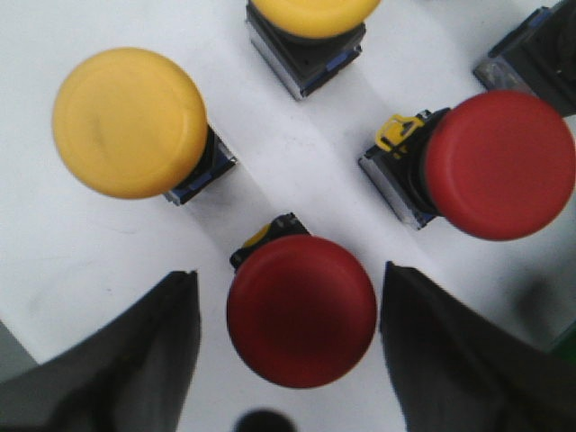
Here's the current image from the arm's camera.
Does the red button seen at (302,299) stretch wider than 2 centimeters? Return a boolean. true
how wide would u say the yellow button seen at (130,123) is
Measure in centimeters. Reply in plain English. Probably around 3.8 centimeters.
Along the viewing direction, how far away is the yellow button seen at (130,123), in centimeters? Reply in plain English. It's about 11.1 centimeters away.
